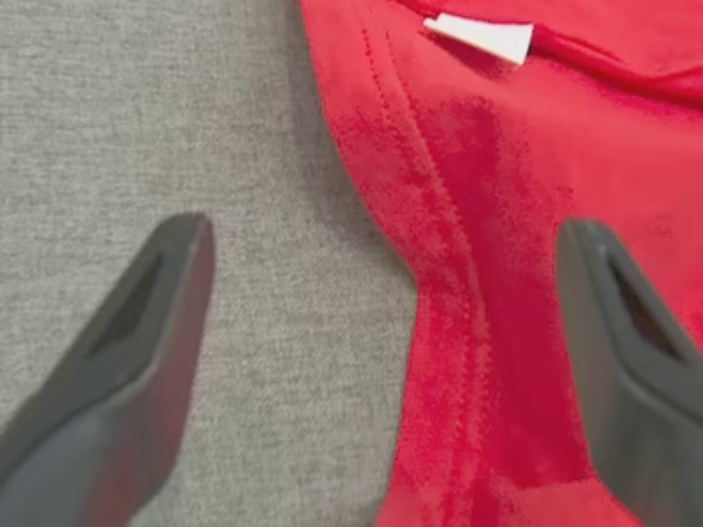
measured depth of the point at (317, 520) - 6.6 inches
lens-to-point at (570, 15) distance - 9.2 inches
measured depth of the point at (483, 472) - 6.9 inches
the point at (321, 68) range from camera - 7.9 inches
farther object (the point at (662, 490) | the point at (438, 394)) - the point at (438, 394)
